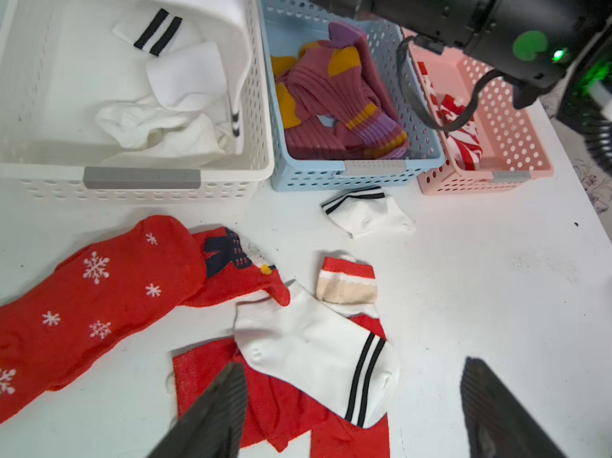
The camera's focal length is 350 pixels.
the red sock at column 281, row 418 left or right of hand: left
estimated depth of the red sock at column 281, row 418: 303 millimetres
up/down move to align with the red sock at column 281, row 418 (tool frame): down 222 millimetres
